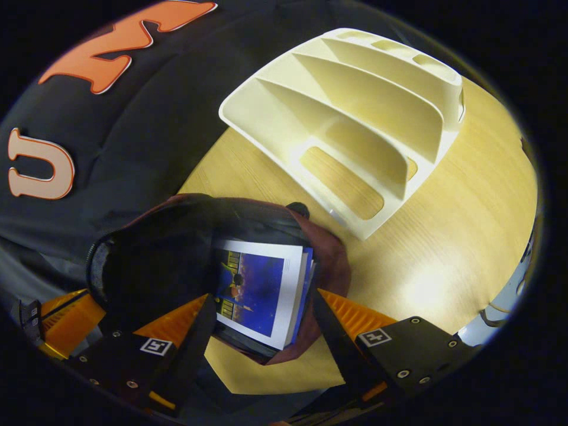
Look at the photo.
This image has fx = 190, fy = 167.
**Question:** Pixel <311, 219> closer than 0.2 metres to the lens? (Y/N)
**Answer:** N

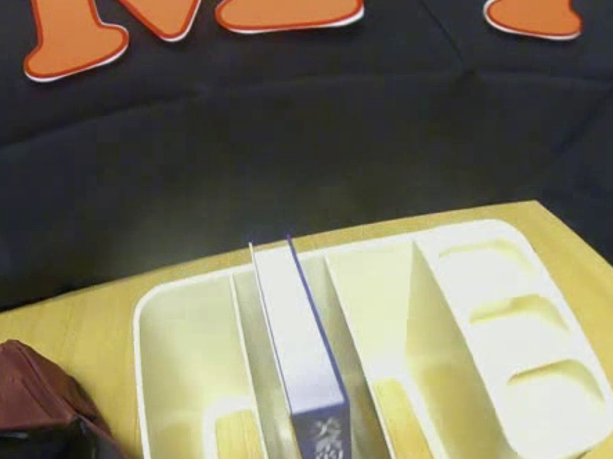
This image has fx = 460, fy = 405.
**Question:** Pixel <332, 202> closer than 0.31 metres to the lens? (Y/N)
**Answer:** N

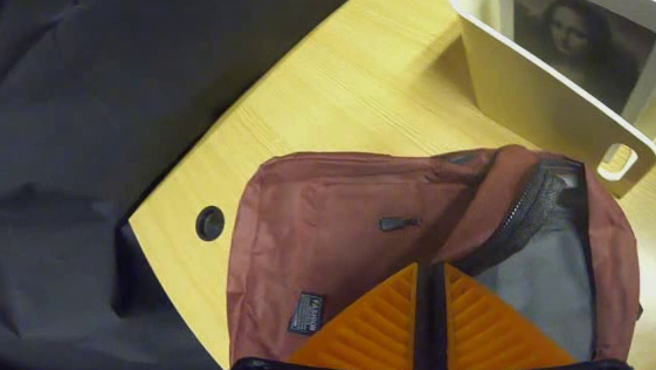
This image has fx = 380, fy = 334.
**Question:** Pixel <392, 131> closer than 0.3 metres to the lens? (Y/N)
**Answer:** N

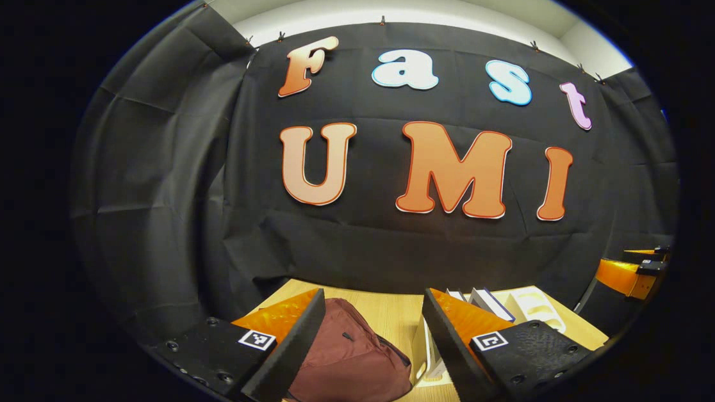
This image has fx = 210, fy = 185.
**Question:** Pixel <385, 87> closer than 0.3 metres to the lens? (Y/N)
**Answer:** N

